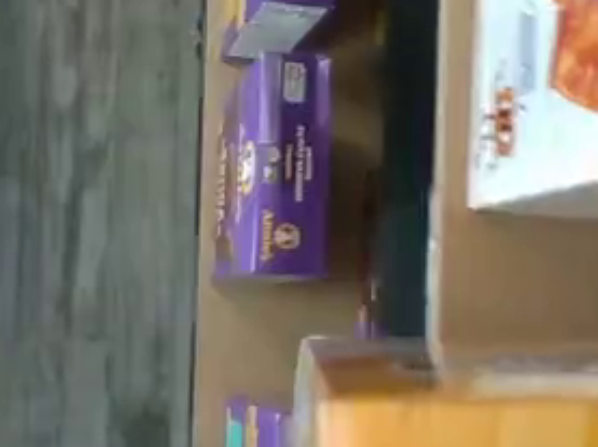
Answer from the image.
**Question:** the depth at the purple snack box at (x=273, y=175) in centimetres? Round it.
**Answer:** 80cm

